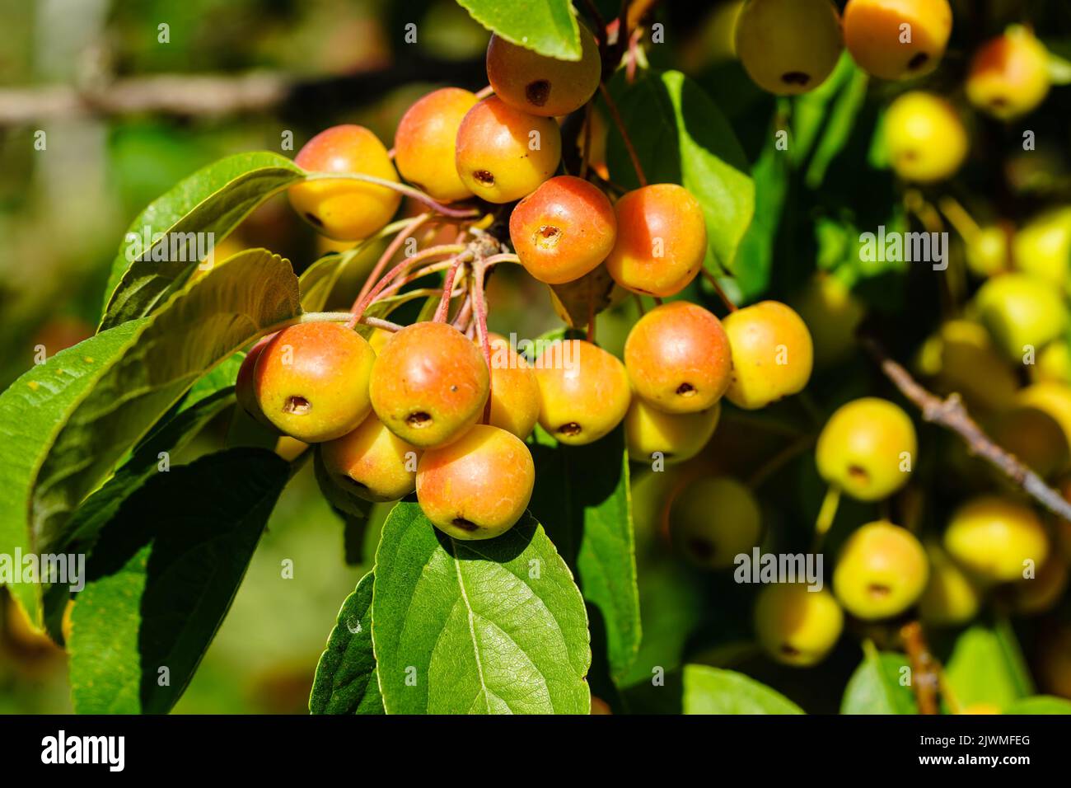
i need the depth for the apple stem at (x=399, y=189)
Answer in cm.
28.2cm.
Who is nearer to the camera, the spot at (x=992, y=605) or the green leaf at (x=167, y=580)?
The green leaf at (x=167, y=580).
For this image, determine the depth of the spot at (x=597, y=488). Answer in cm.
29.0cm.
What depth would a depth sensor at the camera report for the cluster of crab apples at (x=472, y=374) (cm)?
24.0cm.
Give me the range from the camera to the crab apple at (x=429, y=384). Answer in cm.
23.4cm.
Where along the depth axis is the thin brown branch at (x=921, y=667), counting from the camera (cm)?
35.6cm.
